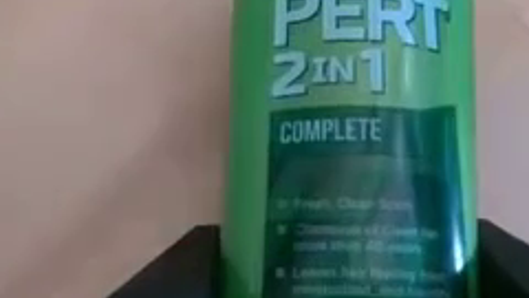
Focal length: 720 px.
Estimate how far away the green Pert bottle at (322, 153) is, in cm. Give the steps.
Physical span ≈ 3.3 cm
Opposite edges: (230, 153), (474, 153)
Apparent span = 474 - 230 = 244 px
Distance from the camera = focal length × physical span / apparent span = 720 × 3.3 / 244 = 9.7 cm
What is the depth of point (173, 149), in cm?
11.6
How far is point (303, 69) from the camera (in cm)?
9.4
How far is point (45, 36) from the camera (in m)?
0.122
